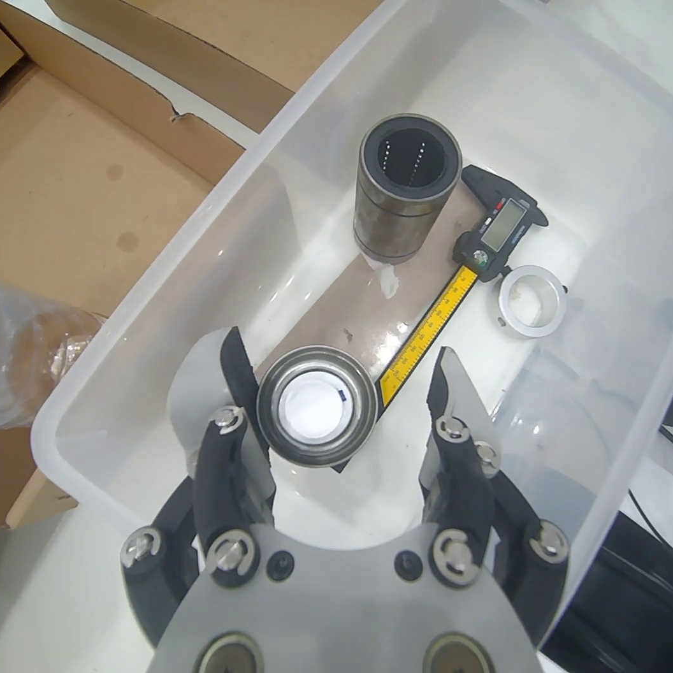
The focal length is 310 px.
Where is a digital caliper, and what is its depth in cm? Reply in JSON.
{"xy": [497, 230], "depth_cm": 20.4}
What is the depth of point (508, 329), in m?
0.207
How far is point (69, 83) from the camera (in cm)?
21.5
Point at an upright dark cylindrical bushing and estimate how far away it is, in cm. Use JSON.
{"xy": [405, 191], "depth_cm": 14.5}
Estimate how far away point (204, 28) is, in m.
0.235
